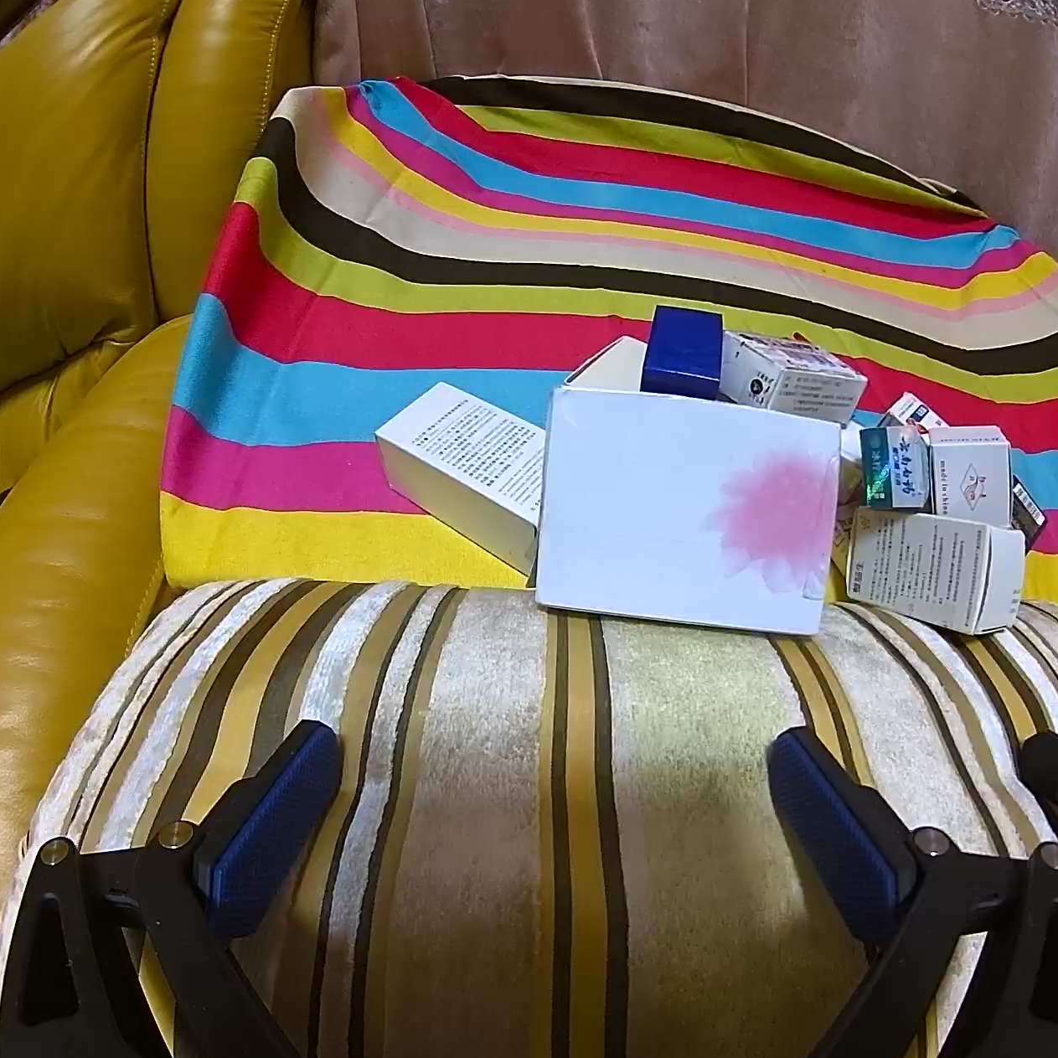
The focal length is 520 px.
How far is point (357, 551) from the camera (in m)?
0.207
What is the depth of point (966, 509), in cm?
17.4
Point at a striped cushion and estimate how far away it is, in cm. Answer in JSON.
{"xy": [564, 792], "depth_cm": 9.9}
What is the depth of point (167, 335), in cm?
26.2
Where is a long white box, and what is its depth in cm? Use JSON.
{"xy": [472, 465], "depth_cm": 18.7}
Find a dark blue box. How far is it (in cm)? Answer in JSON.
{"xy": [681, 353], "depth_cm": 17.0}
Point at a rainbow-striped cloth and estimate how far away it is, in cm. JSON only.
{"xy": [564, 247], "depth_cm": 37.6}
